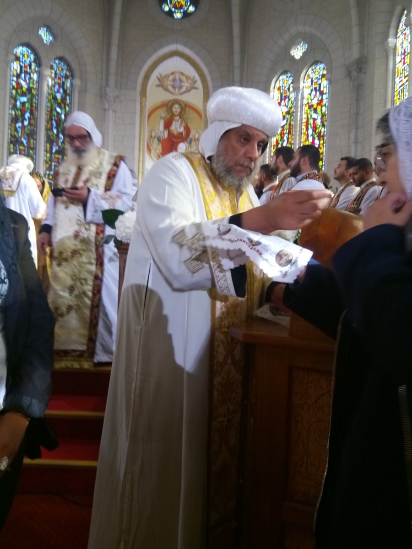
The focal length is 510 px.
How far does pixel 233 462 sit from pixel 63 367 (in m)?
2.27

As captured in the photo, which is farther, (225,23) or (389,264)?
(225,23)

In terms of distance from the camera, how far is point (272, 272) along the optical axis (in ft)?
5.16

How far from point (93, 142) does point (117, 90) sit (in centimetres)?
1129

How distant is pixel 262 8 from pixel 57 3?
558cm

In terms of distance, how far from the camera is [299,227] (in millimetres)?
1707

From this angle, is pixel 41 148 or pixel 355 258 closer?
pixel 355 258

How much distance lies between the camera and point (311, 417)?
1654 mm

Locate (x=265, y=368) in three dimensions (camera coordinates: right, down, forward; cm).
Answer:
(20, 32, 171)

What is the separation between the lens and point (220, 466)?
2.04 metres

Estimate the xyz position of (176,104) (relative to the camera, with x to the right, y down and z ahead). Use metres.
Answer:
(-0.98, -5.60, 16.64)

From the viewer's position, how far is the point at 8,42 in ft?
41.2

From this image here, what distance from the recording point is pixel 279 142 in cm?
1430

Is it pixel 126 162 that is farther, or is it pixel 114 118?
pixel 114 118

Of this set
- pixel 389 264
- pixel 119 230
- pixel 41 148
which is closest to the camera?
pixel 389 264

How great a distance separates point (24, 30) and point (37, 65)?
863 mm

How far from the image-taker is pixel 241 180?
227 cm

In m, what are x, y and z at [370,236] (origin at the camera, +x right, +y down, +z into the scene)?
(0.34, -0.08, 1.03)

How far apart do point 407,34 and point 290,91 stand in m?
4.07

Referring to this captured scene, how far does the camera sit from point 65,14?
13.5m

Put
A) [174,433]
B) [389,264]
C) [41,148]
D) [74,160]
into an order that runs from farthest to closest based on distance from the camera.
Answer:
[41,148] → [74,160] → [174,433] → [389,264]

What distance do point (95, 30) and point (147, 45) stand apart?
155 centimetres

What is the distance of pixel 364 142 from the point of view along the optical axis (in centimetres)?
1165
